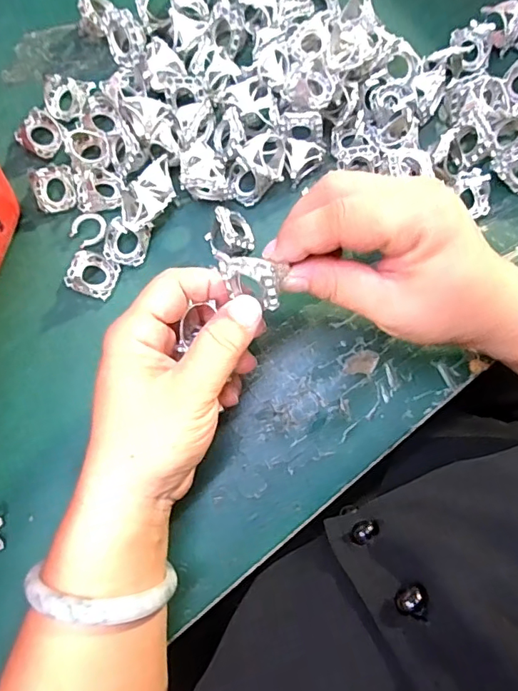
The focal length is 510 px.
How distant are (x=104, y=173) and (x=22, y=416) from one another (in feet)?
0.522

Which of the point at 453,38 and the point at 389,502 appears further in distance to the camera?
the point at 453,38

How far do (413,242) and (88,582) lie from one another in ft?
0.655

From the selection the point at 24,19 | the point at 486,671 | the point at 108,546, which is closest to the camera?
the point at 486,671

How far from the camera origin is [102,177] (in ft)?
1.065

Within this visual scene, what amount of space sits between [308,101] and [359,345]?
0.149 meters

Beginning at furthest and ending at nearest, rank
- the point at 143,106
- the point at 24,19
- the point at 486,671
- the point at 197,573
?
1. the point at 24,19
2. the point at 143,106
3. the point at 197,573
4. the point at 486,671

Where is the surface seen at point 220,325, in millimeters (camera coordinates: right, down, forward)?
(-17, -9, 226)

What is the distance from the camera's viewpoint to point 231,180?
323 mm

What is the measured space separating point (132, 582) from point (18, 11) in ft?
1.263

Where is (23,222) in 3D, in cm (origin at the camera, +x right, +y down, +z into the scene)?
(-15.1, -7.9, 32.4)

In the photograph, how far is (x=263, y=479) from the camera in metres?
0.290

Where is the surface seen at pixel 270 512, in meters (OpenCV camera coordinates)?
(0.007, 0.095, 0.286)

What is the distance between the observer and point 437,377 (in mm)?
300

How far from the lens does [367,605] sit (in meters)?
0.176

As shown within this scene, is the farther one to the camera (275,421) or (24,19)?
(24,19)

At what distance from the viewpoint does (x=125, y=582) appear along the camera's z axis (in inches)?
8.72

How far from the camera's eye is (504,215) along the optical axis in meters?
0.319

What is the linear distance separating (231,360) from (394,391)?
0.121m

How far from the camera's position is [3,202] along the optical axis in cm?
29.2

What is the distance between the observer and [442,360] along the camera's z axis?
300mm

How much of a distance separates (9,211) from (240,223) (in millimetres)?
139

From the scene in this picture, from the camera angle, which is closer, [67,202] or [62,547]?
[62,547]
